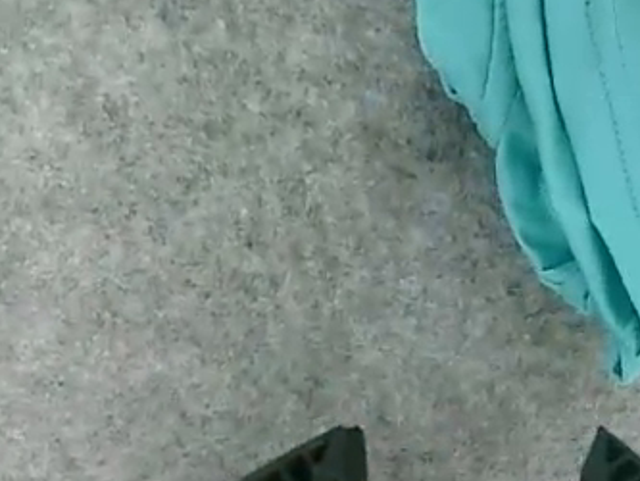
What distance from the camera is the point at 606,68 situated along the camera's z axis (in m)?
0.199

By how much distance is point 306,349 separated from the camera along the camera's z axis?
0.818ft

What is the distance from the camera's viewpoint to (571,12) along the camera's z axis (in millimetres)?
196

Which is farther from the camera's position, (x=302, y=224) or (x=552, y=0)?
(x=302, y=224)

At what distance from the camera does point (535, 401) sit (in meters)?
0.249

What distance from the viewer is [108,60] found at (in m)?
0.240

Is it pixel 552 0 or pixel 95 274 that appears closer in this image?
pixel 552 0

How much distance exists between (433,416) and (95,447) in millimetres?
97

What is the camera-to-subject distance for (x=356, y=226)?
9.60 inches

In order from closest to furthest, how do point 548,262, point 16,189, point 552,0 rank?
point 552,0
point 548,262
point 16,189

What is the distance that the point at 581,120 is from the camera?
0.199 m

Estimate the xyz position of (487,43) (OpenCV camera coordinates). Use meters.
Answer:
(0.039, -0.046, 0.205)

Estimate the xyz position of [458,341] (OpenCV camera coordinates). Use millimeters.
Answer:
(40, 29, 247)

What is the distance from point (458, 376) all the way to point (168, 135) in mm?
105

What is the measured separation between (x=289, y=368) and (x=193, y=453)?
37 millimetres

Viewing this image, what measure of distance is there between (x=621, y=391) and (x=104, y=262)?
153 millimetres

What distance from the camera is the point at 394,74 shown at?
23.8 centimetres

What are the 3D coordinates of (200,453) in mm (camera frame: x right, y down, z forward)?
(-34, 62, 253)

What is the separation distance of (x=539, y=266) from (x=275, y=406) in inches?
3.44

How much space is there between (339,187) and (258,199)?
2.2 cm

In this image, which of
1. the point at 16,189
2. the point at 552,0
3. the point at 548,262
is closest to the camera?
the point at 552,0

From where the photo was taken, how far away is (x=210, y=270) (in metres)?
0.247

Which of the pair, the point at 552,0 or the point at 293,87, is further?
the point at 293,87
